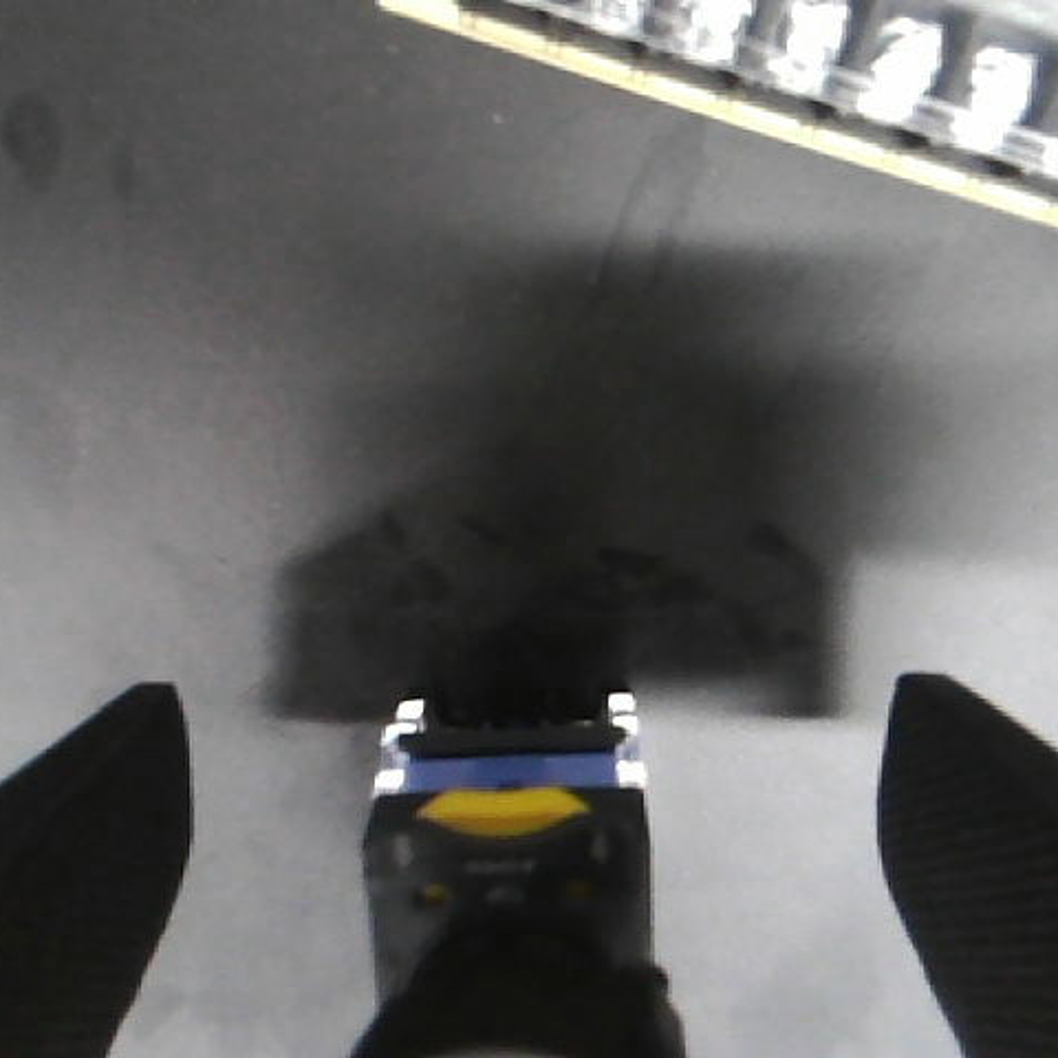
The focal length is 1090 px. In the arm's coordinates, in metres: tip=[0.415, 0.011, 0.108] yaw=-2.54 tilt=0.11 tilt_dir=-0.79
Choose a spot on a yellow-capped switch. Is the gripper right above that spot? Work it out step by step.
Yellow-capped switch: at (481, 814)
Where the gripper would land: (543, 751)
Offset right in the image ≈ -0.007 m
Offset up in the image ≈ -0.003 m
Image right, in the arm's axes = (cos(yaw), sin(yaw)) = (cos(-2.54), sin(-2.54)) = (-0.824, -0.566)
Image up, in the arm's axes = (-sin(yaw), cos(yaw)) = (0.566, -0.824)
Move = offset right × image right + offset up × image up = -0.007 × (-0.824, -0.566) + (-0.003) × (0.566, -0.824) = (0.004, 0.006) m
Target = tip + move = (0.415, 0.011) + (0.004, 0.006) = (0.419, 0.017) m
Length of the move = √(0.004² + 0.006²) = 0.007 m
Lined up (within 0.02 m)? 0.007 < 0.02, so yes
